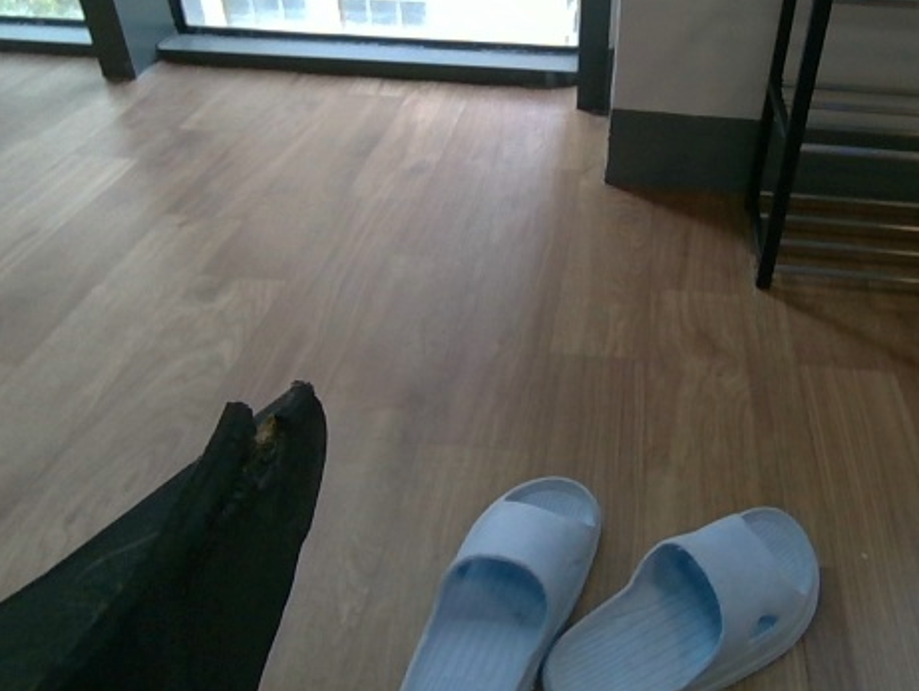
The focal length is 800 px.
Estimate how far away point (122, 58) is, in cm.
137.1
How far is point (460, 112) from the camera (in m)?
1.30
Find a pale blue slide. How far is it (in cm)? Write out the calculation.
Pixel: (514, 582)
Endpoints: (444, 576), (558, 633)
Size in the image = sqrt((558 - 444)**2 + (633 - 576)**2) = 127 px
Actual size ~ 9.3 cm
Depth = focal length * actual size / size in the image = 800 * 9.3 / 127 = 58.6 cm
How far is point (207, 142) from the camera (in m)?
1.19
